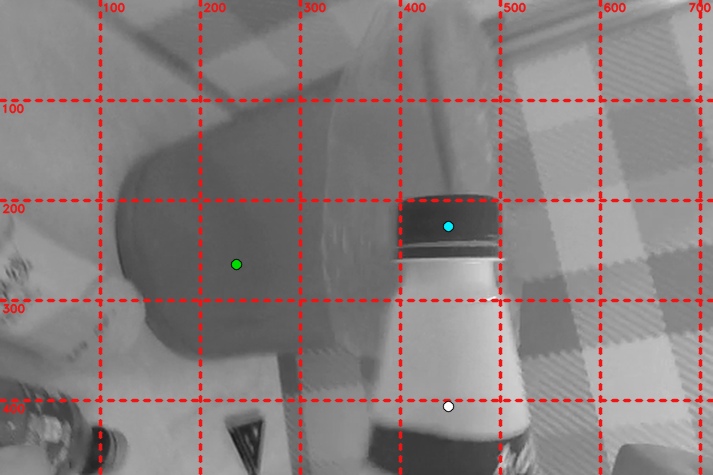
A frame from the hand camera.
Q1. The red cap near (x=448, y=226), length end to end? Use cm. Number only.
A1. 2.9

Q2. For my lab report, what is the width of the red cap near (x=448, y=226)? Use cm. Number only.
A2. 1.7

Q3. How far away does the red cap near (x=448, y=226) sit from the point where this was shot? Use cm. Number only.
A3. 14.7

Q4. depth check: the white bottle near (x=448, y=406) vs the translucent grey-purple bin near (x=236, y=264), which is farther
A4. translucent grey-purple bin

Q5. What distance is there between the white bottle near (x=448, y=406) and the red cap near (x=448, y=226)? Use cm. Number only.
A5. 4.6

